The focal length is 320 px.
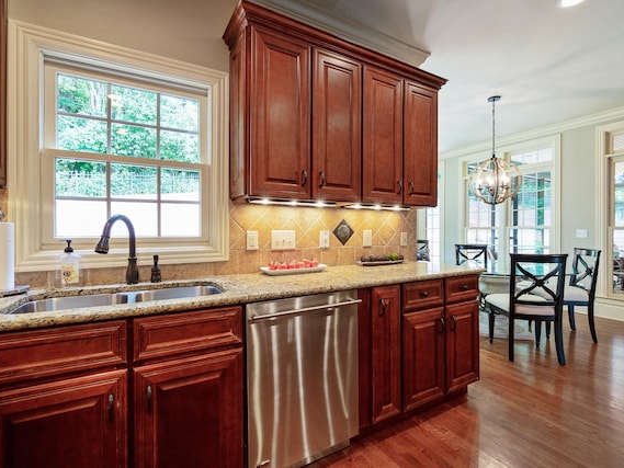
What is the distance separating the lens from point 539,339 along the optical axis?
330 cm

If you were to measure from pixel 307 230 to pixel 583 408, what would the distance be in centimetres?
222

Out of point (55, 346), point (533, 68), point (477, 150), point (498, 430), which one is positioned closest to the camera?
point (55, 346)

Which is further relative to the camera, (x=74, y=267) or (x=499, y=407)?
(x=499, y=407)

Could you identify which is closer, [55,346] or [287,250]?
[55,346]

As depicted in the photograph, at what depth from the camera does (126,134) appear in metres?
1.90

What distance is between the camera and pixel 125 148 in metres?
1.89

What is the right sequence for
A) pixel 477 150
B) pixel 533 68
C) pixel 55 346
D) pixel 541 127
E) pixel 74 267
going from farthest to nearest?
pixel 477 150 → pixel 541 127 → pixel 533 68 → pixel 74 267 → pixel 55 346

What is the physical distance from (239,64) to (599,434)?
10.1ft

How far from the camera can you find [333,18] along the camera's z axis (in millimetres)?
2410

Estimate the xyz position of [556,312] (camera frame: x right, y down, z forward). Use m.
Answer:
(2.20, 0.71, 2.87)

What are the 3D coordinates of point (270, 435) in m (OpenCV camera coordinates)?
(-0.20, 0.95, 1.50)

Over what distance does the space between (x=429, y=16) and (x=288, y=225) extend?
190 cm

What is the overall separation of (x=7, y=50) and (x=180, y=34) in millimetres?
866

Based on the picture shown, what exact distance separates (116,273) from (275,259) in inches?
37.9

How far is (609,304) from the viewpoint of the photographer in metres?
4.34

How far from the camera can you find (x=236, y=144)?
6.55ft

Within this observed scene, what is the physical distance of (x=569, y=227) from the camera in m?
4.71

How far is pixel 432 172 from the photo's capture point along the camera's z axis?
2.61m

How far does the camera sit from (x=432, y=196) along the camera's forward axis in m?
2.64

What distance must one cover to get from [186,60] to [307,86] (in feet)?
2.52

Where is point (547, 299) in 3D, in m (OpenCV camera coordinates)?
(2.35, 0.66, 3.19)
